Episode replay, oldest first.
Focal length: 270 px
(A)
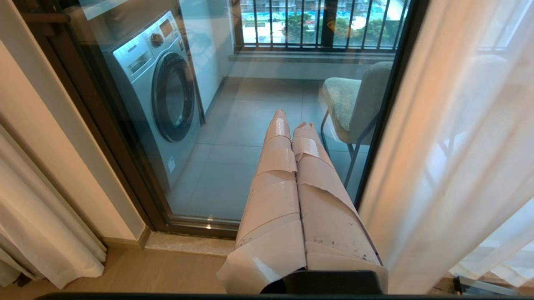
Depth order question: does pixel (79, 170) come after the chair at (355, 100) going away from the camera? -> yep
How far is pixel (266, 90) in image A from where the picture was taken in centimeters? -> roughly 77.2 cm
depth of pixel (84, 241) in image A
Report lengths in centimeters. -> roughly 109.3 cm
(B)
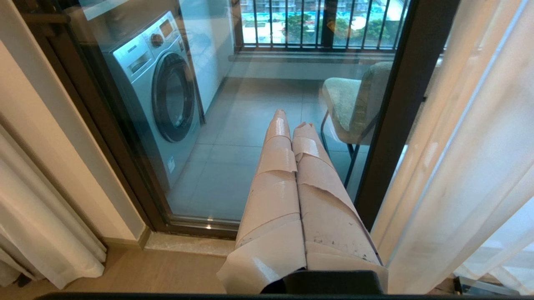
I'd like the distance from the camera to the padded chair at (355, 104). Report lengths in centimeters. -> roughly 75.1 cm
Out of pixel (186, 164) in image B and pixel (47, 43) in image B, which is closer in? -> pixel (47, 43) in image B
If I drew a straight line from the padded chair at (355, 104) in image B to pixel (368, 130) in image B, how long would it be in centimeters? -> roughly 9.7 cm
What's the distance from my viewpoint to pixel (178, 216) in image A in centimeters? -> roughly 128.7 cm
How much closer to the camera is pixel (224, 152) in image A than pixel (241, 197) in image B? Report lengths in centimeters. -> 15.9 cm
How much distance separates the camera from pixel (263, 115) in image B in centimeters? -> roughly 83.4 cm
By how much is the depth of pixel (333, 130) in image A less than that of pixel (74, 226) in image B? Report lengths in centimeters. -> 20.8 cm
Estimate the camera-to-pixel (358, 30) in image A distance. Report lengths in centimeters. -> roughly 61.8 cm
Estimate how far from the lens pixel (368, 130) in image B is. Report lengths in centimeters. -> roughly 79.6 cm
